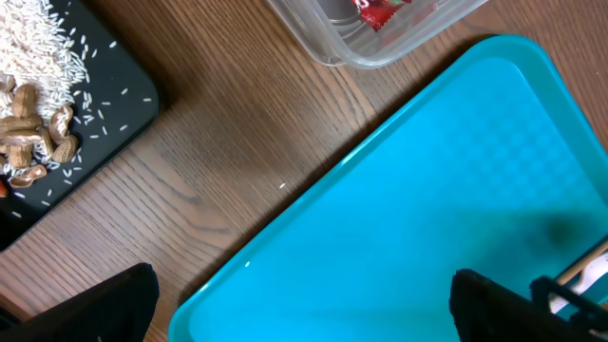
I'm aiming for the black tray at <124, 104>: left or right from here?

Hmm, left.

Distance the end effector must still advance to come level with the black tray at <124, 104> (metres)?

Close to 0.160 meters.

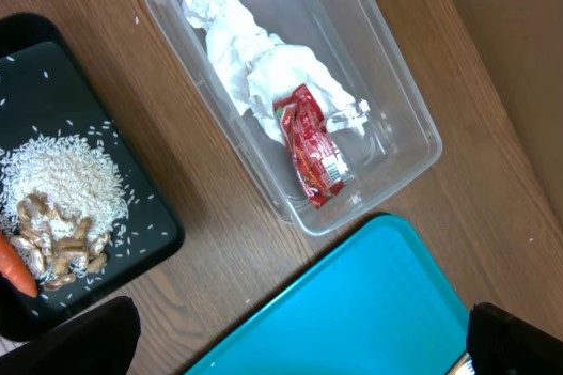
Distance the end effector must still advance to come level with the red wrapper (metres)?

Close to 0.301 meters.

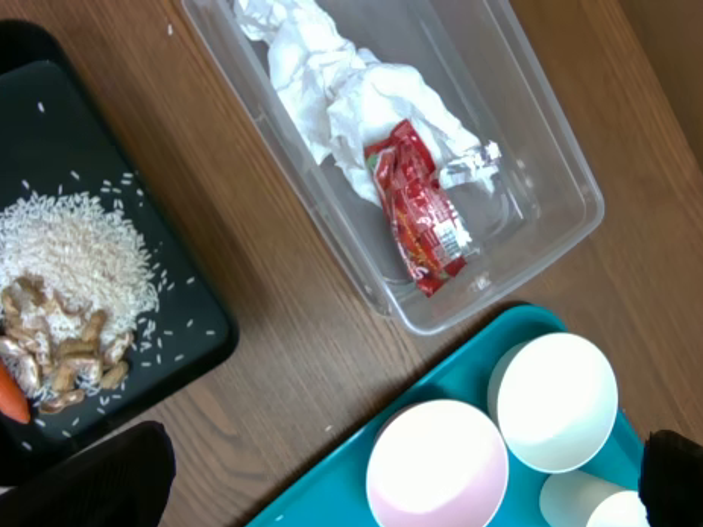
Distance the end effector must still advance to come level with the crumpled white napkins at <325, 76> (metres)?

Close to 0.331 meters.

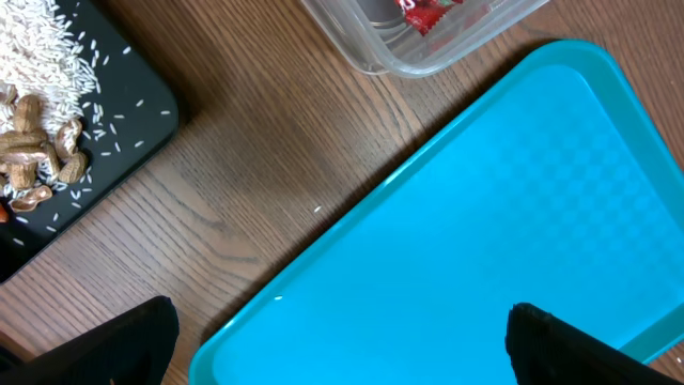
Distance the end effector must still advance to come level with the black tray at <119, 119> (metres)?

Close to 0.159 meters.

